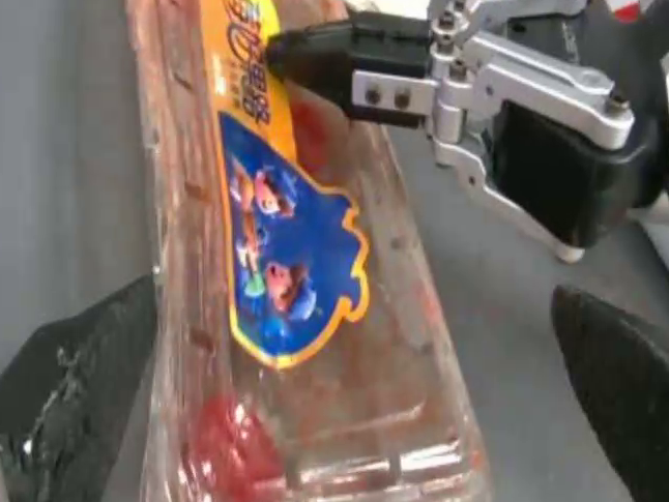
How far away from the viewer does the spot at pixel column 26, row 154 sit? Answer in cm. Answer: 15.1 cm
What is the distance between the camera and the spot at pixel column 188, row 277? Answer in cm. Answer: 13.2 cm
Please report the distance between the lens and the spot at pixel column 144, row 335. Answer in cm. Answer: 11.7 cm
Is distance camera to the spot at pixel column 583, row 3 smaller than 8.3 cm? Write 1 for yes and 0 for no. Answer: 0
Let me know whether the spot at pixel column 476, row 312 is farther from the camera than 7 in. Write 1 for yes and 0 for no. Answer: 1
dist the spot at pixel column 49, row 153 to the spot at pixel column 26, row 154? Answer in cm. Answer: 0.6 cm
